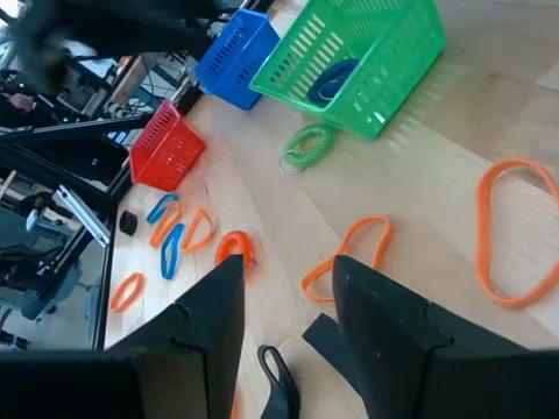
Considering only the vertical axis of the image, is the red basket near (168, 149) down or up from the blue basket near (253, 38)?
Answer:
down
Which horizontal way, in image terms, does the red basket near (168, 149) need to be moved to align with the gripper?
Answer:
right
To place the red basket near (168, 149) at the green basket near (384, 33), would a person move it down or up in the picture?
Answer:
up
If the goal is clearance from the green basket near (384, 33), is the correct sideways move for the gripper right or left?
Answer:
left
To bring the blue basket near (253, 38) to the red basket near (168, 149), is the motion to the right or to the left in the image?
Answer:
left
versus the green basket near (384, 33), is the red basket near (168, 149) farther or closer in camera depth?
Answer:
farther
